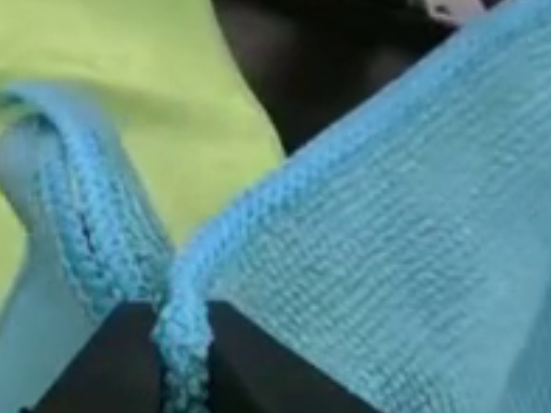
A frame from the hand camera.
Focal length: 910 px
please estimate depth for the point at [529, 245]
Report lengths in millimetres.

approx. 148 mm

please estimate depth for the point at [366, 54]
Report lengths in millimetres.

approx. 570 mm

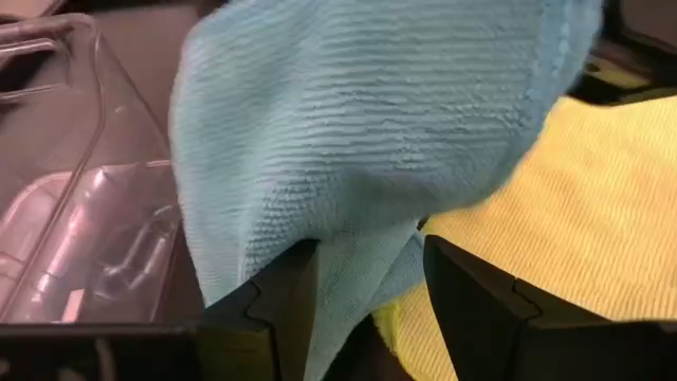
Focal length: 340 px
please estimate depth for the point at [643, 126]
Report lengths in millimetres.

approx. 202 mm

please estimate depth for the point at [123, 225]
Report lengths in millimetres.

approx. 240 mm

